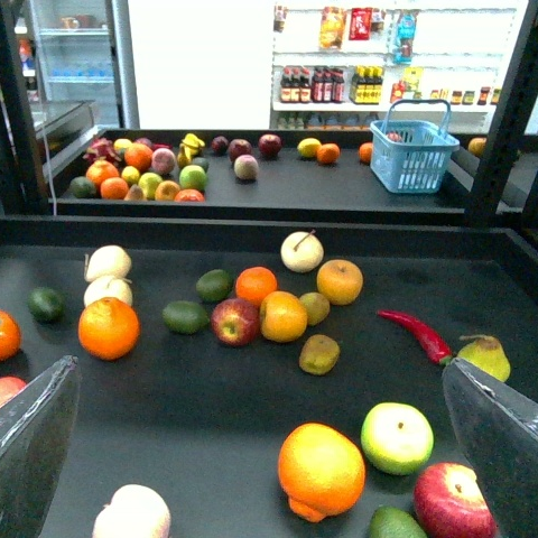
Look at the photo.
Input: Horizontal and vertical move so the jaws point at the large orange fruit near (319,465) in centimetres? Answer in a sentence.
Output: Adjust 9.5cm right and 34.0cm down.
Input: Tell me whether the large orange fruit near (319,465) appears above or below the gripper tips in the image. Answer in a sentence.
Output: The large orange fruit near (319,465) appears below the gripper tips in the image.
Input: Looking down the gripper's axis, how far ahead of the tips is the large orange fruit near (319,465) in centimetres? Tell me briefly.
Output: Close to 22.9cm.
